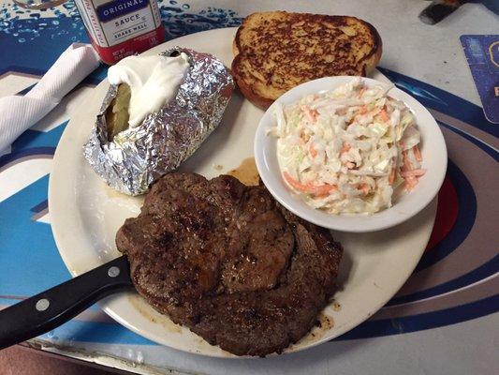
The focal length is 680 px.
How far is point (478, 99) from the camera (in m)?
0.602
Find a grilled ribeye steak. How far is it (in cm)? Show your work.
Pixel: (230, 262)
Opposite edges: (127, 218), (324, 305)
Size in pixels = sqrt((324 - 127)**2 + (305 - 218)**2) = 215 px
Physical size ~ 14.2 cm
Depth = focal length * physical size / size in pixels = 680 * 14.2 / 215 = 44.9 cm
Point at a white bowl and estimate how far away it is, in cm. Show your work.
Pixel: (341, 220)
Opposite edges: (255, 155), (444, 173)
Size in pixels = sqrt((444 - 255)**2 + (173 - 155)**2) = 190 px
Physical size ~ 13.3 cm
Depth = focal length * physical size / size in pixels = 680 * 13.3 / 190 = 47.6 cm
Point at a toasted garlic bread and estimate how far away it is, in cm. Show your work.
Pixel: (300, 51)
Opposite edges: (232, 62), (380, 39)
Size in pixels = sqrt((380 - 232)**2 + (62 - 39)**2) = 150 px
Physical size ~ 12.5 cm
Depth = focal length * physical size / size in pixels = 680 * 12.5 / 150 = 56.7 cm
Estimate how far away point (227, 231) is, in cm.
46.3
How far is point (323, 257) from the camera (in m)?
0.455
